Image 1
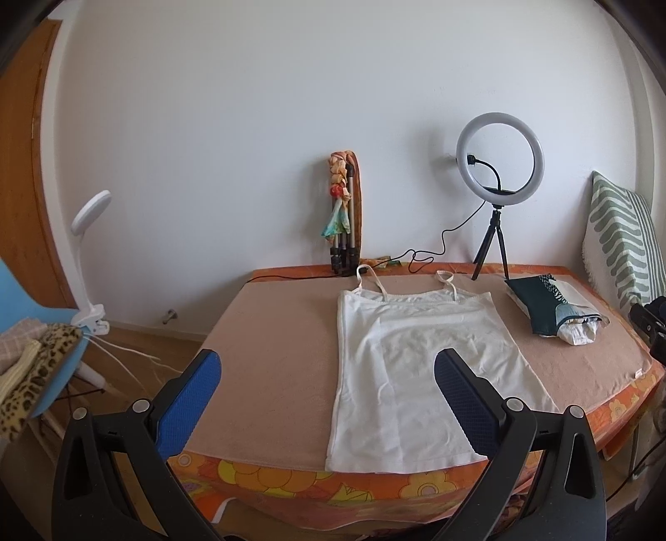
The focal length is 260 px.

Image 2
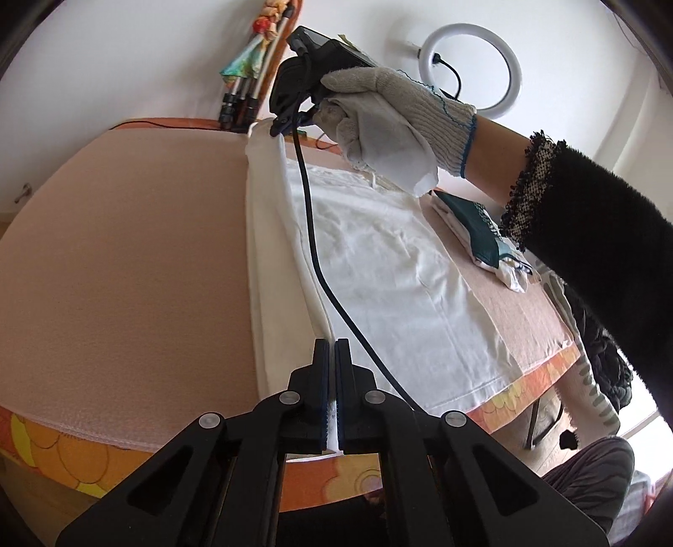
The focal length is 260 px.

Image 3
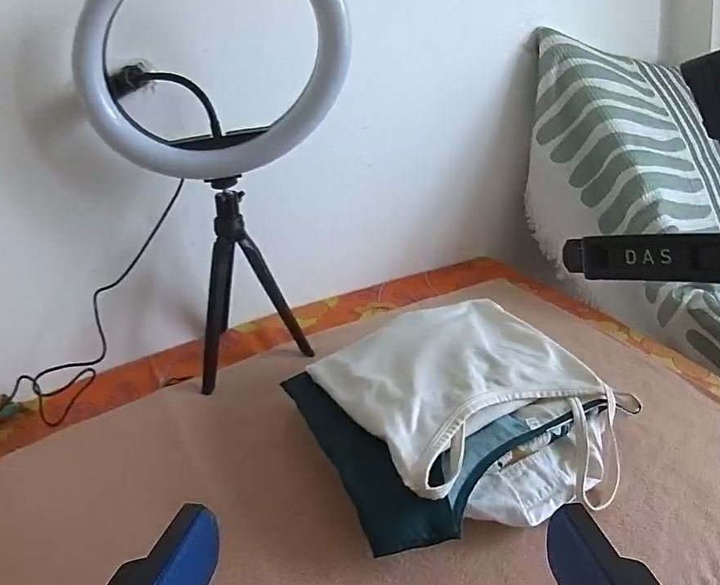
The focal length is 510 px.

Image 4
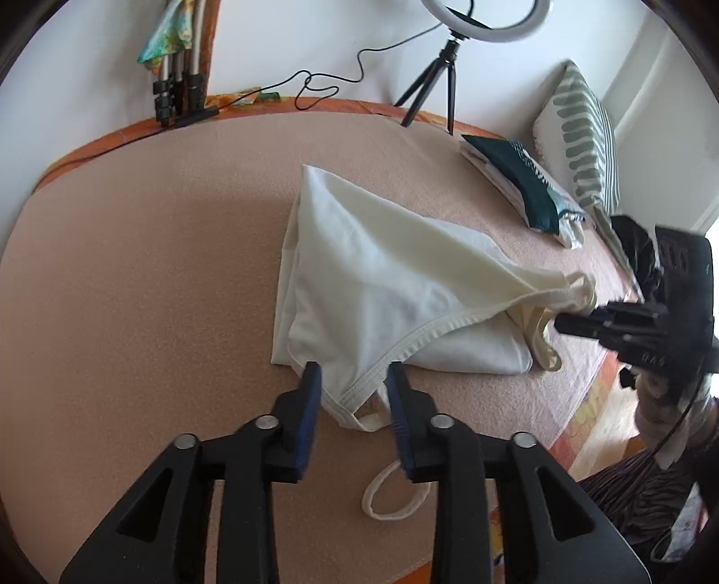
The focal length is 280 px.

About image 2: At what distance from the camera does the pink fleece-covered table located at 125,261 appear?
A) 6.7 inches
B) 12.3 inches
A
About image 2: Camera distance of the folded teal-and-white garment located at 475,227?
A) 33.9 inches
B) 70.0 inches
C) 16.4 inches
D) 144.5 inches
C
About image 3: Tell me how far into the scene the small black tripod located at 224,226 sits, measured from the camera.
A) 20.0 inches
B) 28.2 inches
A
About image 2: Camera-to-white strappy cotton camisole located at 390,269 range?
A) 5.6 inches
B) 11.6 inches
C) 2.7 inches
B
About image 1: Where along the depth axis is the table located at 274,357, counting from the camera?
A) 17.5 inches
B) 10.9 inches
A
